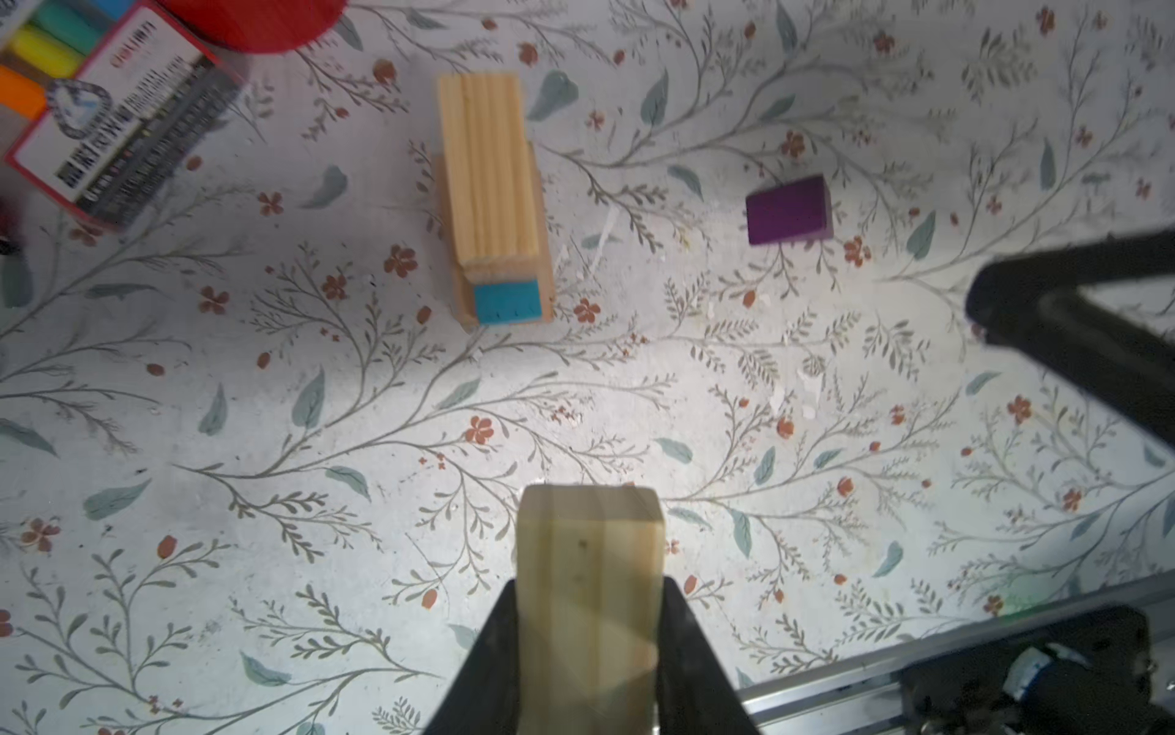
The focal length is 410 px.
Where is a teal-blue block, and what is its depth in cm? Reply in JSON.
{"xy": [508, 302], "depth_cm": 19.0}
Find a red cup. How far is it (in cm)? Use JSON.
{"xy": [254, 26], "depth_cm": 19.6}
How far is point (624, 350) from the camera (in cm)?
24.5
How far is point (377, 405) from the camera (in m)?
0.225
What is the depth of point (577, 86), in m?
0.236
